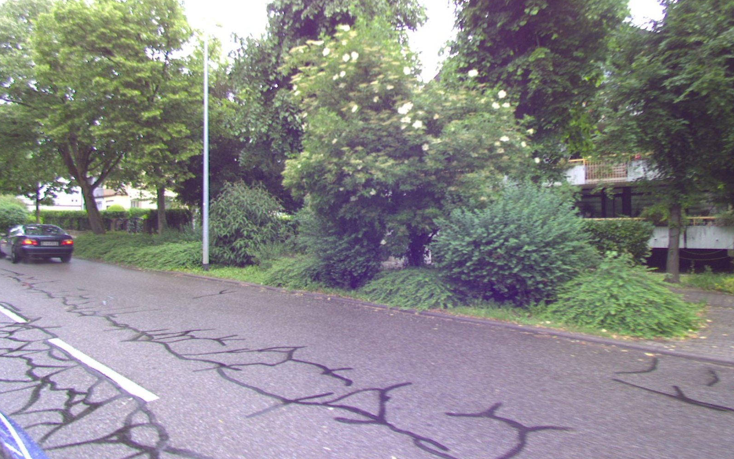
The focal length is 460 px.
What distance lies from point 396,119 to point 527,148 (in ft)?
8.30

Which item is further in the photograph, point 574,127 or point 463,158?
point 574,127

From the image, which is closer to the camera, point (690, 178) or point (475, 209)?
point (475, 209)

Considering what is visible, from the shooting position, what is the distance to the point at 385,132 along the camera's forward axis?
8.82 m

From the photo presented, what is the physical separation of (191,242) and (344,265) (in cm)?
951

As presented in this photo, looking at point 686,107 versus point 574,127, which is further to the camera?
point 574,127

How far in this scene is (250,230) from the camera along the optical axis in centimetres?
1436

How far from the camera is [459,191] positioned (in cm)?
850

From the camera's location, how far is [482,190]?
8127mm

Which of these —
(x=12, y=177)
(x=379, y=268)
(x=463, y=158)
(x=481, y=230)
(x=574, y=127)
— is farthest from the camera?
(x=12, y=177)

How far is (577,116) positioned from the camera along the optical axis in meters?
12.6

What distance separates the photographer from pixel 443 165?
773 cm

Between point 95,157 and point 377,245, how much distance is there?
19.9 metres

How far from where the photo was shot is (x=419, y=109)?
8019mm

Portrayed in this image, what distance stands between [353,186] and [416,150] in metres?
1.57

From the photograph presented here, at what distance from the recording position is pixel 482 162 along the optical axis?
858cm

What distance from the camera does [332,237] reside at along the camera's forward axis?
372 inches

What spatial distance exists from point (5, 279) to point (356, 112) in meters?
10.5

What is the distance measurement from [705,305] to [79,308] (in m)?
11.0

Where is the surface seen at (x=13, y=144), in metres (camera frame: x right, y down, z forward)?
(-16.89, -3.97, 22.24)

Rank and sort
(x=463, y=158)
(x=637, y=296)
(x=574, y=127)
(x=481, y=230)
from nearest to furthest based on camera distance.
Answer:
(x=637, y=296) < (x=481, y=230) < (x=463, y=158) < (x=574, y=127)

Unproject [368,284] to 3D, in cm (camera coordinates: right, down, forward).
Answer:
(4, 112, 964)

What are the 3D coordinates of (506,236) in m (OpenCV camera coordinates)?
(2.35, 0.10, 7.63)
